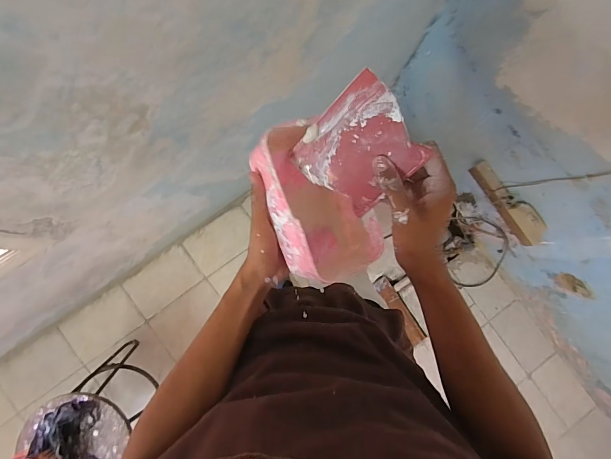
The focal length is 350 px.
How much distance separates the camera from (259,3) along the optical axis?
0.520 m

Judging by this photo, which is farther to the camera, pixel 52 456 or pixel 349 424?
pixel 52 456

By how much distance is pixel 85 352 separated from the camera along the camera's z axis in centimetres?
144.6

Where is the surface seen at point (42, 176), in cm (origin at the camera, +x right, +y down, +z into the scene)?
(-42.0, -8.4, 55.7)

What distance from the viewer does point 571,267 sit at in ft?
3.875

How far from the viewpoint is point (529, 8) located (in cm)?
82.4

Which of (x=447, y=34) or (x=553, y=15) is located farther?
(x=447, y=34)

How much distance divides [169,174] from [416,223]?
69.7 cm

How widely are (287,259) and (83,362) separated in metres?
1.436

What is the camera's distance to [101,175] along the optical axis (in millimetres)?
667

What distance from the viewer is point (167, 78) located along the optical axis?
53.6 cm

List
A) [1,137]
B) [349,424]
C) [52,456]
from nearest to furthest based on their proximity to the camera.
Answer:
[349,424]
[1,137]
[52,456]

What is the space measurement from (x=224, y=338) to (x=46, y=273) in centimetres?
76.4

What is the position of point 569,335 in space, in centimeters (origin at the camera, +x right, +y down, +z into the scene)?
(112.2, 45.0, 148.4)

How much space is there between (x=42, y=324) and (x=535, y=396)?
214.3cm

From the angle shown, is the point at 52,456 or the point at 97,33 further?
the point at 52,456

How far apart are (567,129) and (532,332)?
3.513 feet

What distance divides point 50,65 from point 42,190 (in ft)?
0.921

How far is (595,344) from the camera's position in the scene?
1.389 meters

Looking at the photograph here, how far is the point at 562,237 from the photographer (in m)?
1.136

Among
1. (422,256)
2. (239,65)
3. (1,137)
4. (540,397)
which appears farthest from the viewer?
(540,397)

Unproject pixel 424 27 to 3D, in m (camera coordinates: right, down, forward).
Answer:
(0.372, -0.627, 1.087)

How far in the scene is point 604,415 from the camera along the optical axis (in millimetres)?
1603
